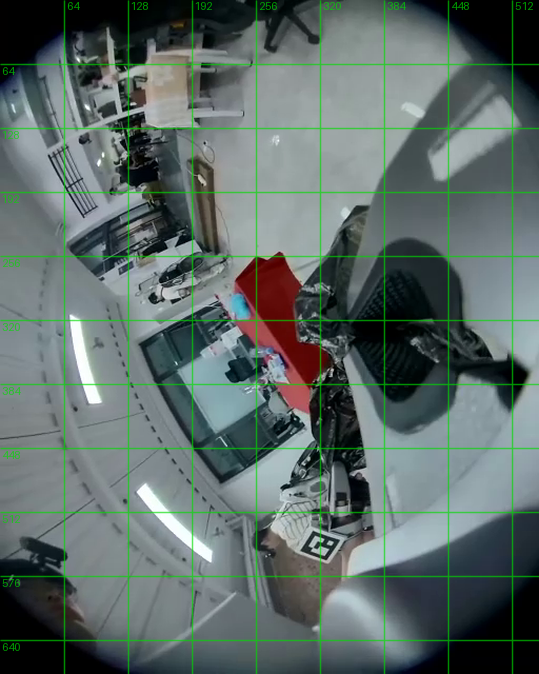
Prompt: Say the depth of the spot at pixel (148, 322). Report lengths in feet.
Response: 10.0

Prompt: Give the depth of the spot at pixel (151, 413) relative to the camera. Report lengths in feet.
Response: 8.2

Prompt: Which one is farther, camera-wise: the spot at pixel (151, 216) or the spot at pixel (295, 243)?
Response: spot at pixel (151, 216)

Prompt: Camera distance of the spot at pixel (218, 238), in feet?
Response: 9.1

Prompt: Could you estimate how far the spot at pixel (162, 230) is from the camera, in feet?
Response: 12.2

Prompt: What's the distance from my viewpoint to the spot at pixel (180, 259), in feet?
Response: 7.8

